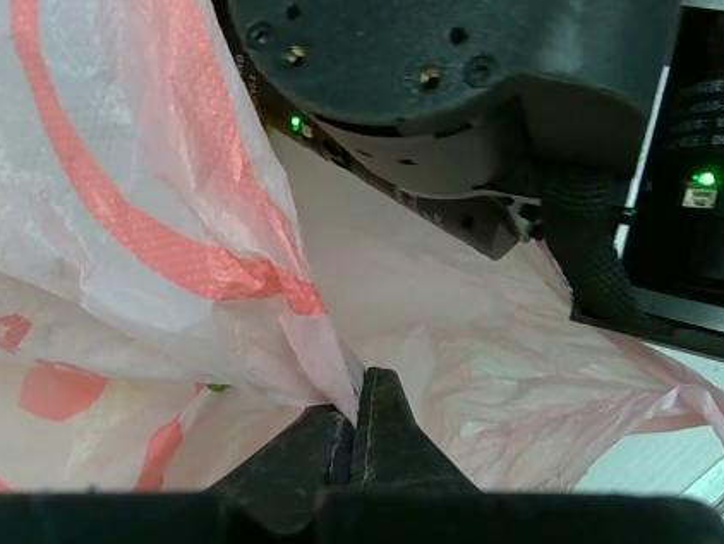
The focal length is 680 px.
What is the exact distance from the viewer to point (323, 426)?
10.7 centimetres

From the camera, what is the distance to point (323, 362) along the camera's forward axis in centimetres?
11.9

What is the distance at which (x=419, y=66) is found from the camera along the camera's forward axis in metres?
0.10

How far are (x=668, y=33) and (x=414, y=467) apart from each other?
7.0 cm

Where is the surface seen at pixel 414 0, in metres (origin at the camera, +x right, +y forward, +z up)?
(0.008, 0.098, 0.039)

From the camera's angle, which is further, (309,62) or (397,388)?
(397,388)

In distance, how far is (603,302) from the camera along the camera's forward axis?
0.15 metres

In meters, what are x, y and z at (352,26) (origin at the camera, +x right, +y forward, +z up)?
(-0.001, 0.101, 0.036)

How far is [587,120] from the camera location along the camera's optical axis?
0.343ft

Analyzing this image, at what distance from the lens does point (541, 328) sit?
312 millimetres

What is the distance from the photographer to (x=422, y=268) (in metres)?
0.33

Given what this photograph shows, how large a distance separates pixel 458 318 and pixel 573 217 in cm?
18.6

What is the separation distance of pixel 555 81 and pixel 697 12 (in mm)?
94

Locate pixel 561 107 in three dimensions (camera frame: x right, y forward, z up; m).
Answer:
(0.030, 0.101, 0.025)

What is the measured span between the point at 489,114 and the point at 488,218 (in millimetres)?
71

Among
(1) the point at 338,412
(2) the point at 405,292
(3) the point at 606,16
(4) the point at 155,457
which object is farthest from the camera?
(2) the point at 405,292

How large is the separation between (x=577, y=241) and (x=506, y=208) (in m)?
0.03

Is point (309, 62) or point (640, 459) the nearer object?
point (309, 62)

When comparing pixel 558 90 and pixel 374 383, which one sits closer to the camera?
pixel 558 90

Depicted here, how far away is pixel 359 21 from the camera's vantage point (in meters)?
0.10

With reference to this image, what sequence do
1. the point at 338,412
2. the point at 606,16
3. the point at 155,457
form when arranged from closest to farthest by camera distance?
1. the point at 606,16
2. the point at 338,412
3. the point at 155,457

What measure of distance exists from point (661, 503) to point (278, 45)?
0.09m

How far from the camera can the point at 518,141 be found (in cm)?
12.3
